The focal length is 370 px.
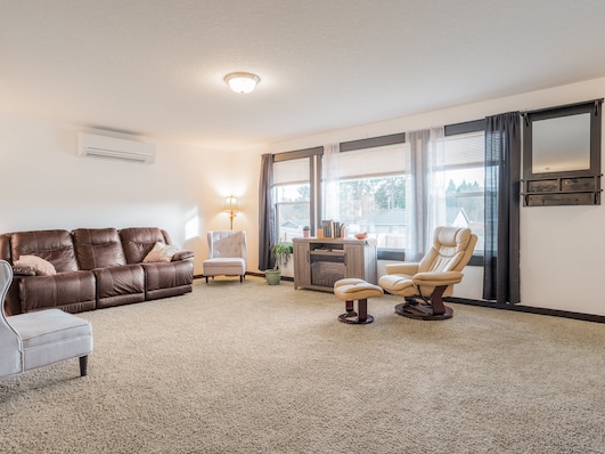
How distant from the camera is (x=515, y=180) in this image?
4323 millimetres

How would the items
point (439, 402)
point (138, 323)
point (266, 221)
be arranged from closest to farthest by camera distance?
point (439, 402) < point (138, 323) < point (266, 221)

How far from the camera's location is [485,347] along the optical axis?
124 inches

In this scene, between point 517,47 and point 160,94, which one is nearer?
point 517,47

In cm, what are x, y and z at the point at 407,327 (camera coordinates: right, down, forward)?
(104, 100, 368)

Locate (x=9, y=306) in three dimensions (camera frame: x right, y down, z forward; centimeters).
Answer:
(-322, 87, 398)

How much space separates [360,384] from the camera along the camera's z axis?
245 cm

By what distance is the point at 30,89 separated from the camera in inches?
150

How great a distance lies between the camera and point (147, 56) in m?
3.10

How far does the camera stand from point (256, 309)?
449 centimetres

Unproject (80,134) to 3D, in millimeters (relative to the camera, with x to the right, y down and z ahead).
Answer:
(-3184, -1330, 5198)

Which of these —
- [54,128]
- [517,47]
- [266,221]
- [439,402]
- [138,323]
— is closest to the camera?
[439,402]

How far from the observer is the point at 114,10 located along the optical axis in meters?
2.42

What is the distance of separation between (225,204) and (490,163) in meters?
4.71

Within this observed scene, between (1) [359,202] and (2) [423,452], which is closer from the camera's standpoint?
(2) [423,452]

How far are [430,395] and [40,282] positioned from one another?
4.19m

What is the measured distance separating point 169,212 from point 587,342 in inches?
234

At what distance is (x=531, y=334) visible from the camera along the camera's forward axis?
136 inches

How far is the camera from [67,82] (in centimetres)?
365

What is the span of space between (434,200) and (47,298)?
487 cm

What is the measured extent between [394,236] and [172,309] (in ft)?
10.6

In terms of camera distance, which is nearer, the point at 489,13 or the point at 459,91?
the point at 489,13

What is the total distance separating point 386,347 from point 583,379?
4.37 feet
